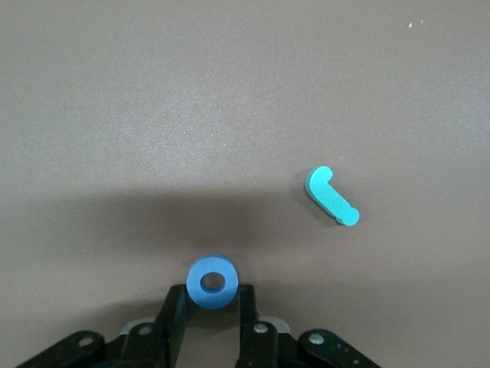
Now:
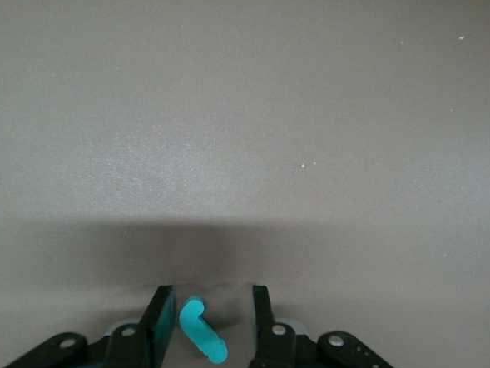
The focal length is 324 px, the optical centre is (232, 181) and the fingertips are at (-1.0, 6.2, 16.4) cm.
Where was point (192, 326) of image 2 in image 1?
[323, 192]
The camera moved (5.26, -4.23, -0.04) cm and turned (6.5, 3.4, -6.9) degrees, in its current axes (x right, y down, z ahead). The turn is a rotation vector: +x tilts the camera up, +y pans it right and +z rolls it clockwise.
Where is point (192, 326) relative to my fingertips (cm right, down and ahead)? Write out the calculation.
In image 1: (323, 192)
Lens distortion: small
Corrected for the turn = (323, 192) rotated by (-6.5, -3.4, 6.9) degrees = (299, 238)
Disparity in x = 299 − 192 = 107 px
Pixels from centre = 299 − 232 = 67 px
Depth = (focal length × move right − pixels from centre × move ahead) / disparity = (324 × 5.26 − 67 × (-0.04)) / 107 = (1704.24 − (-2.68)) / 107 = 1706.92 / 107 = 16.0 cm
Right of the camera = (x − centre x) × depth / focal length = (192 − 232) × 16.0 / 324 = -2.0 cm
Down from the camera = (y − centre y) × depth / focal length = (326 − 181) × 16.0 / 324 = 7.2 cm
Offset = (right, down, depth) − fingertips = (-2.0, 7.2, 16.0) − (-1.0, 6.2, 16.4) = (-1.0, 1.0, -0.4) cm
Would the fingertips close on that exact spot? yes
